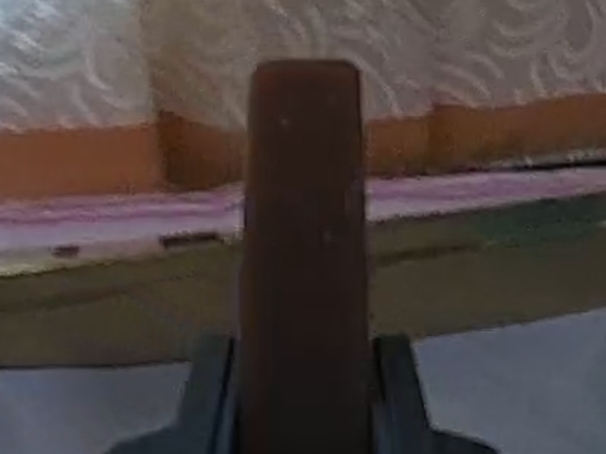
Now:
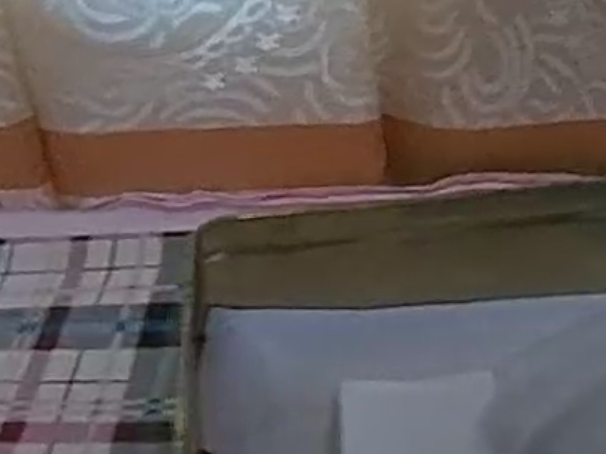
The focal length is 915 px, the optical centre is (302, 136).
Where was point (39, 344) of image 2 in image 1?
out of view
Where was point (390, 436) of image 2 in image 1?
out of view
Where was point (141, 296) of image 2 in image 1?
out of view
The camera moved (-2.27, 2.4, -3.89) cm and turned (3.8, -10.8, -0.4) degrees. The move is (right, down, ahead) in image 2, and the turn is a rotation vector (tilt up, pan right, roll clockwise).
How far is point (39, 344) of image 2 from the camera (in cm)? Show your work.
In image 1: out of view, so can't triangulate
Estimated depth ≈ 29.2 cm
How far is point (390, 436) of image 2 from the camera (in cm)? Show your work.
In image 1: out of view, so can't triangulate
Estimated depth ≈ 20.3 cm
